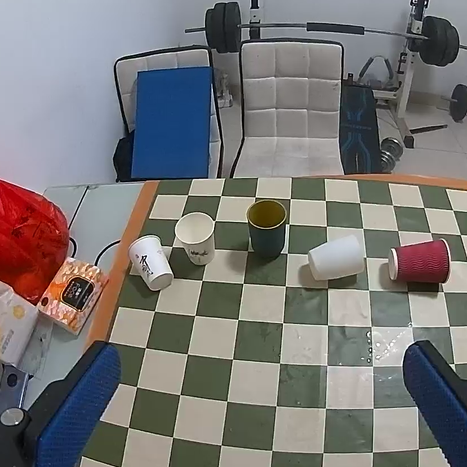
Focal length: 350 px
[INFO] the small white cup at column 151, row 262 distance to camera: 0.623 metres
[INFO] the white paper cup at column 196, row 238 major axis length: 0.102 metres
[INFO] closest between the checkered table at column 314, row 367 and the barbell rack: the checkered table
[INFO] the dark green cup at column 267, row 228 estimated length: 0.123 metres
[INFO] the red bag at column 10, row 228 to the orange box at column 75, row 290 straight line: 0.190 metres
